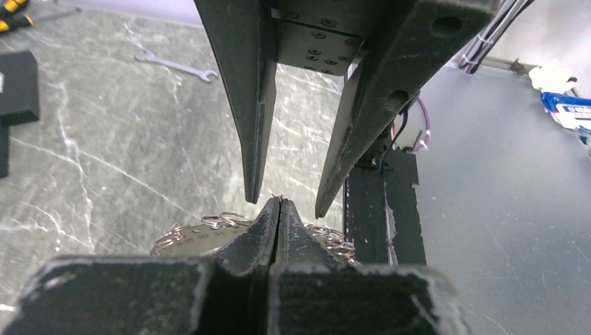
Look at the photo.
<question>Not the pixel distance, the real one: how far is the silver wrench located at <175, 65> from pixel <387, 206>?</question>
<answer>479 millimeters</answer>
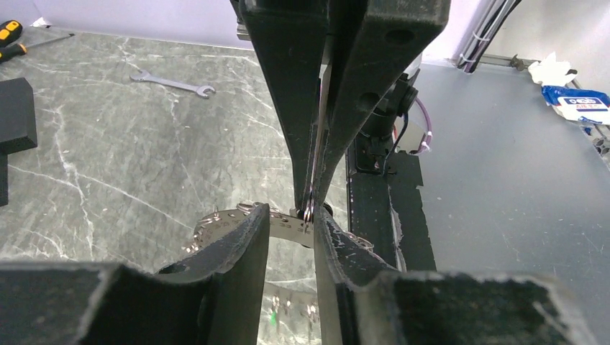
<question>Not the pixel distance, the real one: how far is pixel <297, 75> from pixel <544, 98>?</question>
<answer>825 millimeters</answer>
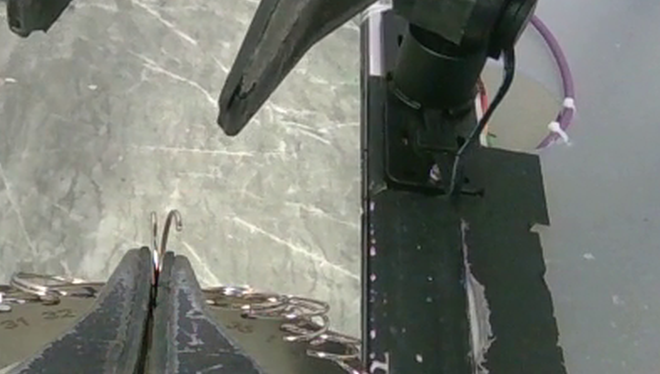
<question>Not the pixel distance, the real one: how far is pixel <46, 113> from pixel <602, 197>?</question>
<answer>412 millimeters</answer>
